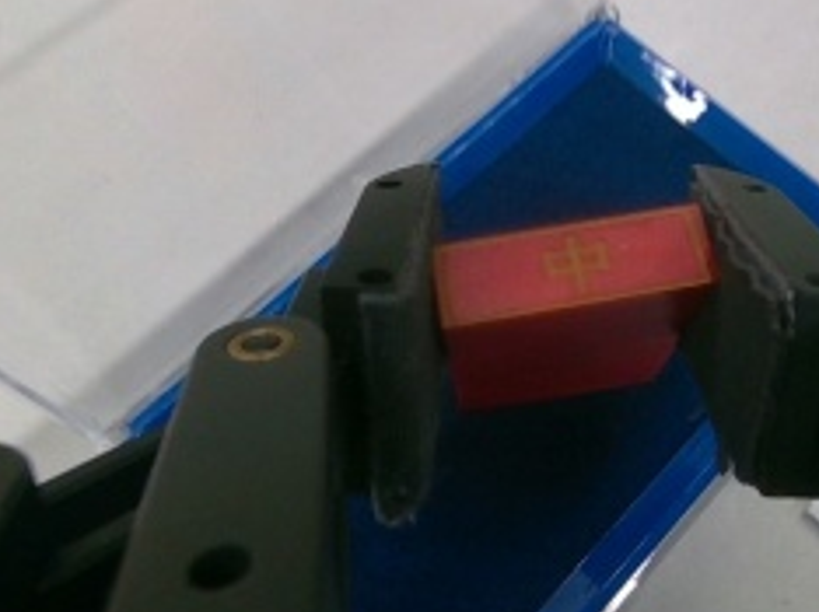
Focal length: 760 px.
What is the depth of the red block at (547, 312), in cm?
9.7
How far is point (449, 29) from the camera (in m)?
0.186
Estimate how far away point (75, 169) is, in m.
0.170
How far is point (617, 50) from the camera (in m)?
0.166
